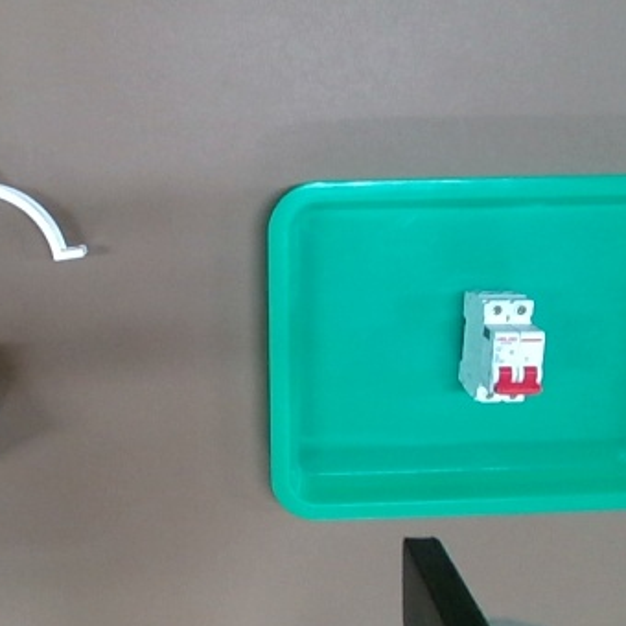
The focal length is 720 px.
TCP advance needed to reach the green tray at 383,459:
15.7 inches
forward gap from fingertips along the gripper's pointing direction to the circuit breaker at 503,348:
12.7 inches
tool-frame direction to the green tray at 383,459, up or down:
Down
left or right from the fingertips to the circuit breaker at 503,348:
Right
